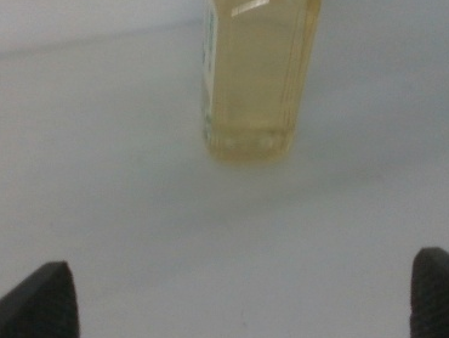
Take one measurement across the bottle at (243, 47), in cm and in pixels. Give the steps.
True size ≈ 6.3 cm
Edge pixels: (204, 46), (310, 51)
Size in pixels = √((310 − 204)² + (51 − 46)²) = 106 px
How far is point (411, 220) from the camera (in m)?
0.37
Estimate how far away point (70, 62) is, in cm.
47.0
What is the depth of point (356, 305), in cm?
32.2
